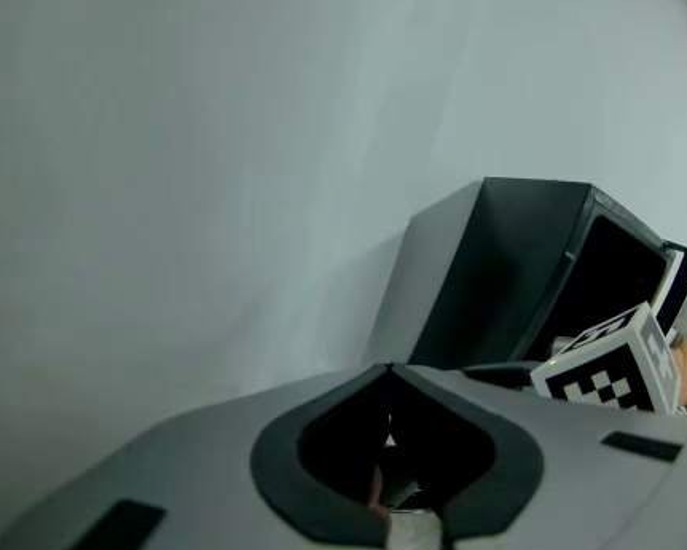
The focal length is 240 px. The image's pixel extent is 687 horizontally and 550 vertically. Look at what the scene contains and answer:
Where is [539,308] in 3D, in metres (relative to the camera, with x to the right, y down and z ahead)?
(0.291, 0.058, 0.291)

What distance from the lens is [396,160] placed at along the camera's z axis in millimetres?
489

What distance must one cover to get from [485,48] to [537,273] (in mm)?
596

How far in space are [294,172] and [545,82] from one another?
0.727 m

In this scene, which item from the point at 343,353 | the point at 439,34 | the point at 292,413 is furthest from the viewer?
the point at 343,353

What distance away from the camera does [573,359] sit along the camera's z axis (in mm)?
93

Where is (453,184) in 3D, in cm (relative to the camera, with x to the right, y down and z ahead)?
(28.1, -23.5, 55.0)

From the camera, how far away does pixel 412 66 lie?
1.318 ft

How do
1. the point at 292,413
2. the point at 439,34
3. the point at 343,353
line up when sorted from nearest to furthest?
1. the point at 292,413
2. the point at 439,34
3. the point at 343,353

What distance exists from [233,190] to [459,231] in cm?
56.0

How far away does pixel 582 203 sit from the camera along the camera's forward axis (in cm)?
22.5

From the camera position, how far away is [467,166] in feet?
1.727

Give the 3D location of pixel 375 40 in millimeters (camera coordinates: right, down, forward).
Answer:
(45, -473, 355)

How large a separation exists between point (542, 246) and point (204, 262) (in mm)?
655

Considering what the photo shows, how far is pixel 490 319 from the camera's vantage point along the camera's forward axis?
40.7 cm

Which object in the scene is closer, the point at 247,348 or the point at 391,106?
the point at 391,106

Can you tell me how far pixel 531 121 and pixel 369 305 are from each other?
68.1cm

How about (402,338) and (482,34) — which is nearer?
(482,34)

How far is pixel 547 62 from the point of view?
1.200 feet

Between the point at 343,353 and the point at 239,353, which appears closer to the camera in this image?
the point at 239,353

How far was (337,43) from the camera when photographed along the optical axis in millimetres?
342

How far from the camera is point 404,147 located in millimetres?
477

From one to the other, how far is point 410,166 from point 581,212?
35.8cm
